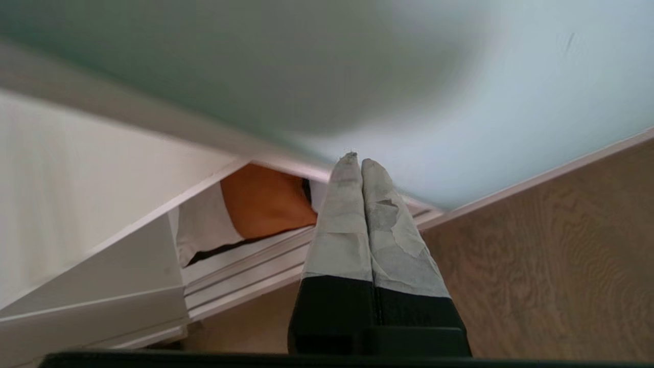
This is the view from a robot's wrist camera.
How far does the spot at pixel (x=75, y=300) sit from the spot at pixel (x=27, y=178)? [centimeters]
37.1 centimeters
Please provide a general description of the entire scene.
A gripper with two fingers wrapped in pale, wrinkled material points towards white furniture with a large, pale bluish surface. Orange and whitish items are visible within an opening in the furniture, and a brown floor with a wood-like grain lies to the right.
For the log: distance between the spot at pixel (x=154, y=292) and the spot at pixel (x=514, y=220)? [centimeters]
92.4 centimeters
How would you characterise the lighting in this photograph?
The lighting is dim and uneven, with a soft shadow on the pale surface at the top.
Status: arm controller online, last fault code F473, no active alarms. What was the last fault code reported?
F473
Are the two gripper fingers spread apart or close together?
The two gripper fingers are close together.
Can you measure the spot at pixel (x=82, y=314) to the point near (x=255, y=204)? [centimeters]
46.6 centimeters
